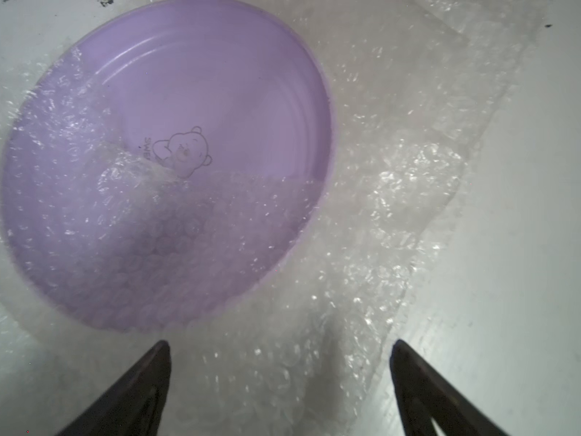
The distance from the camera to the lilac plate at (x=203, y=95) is 17.5 centimetres.
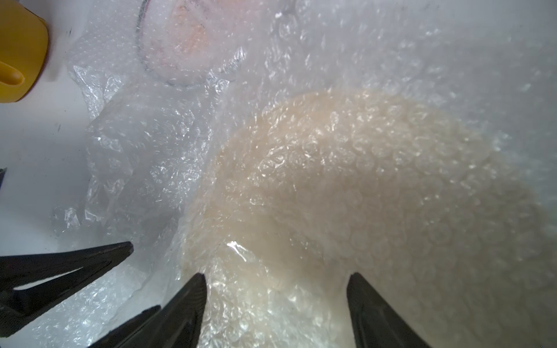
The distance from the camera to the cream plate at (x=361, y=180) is 13.6 centimetres.
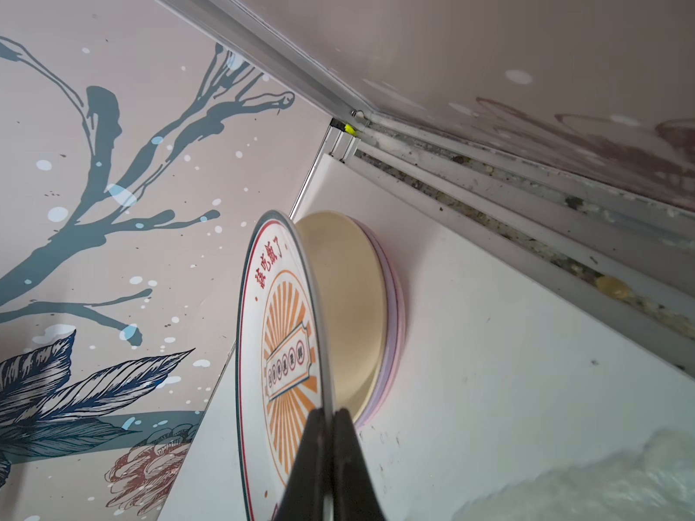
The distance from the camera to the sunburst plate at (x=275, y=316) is 16.8 centimetres.
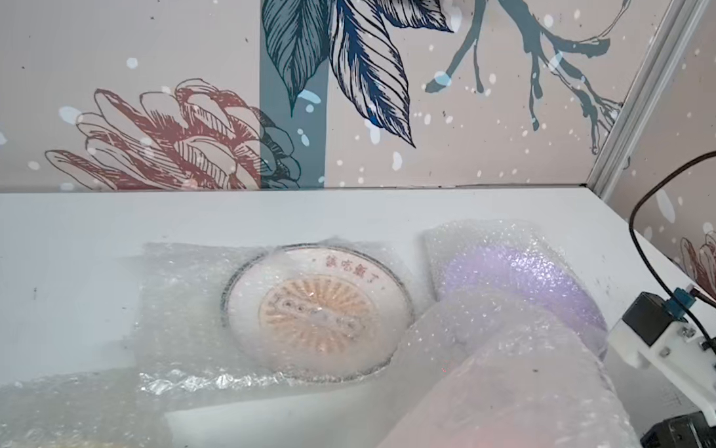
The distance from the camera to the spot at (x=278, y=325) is 41.8 centimetres.
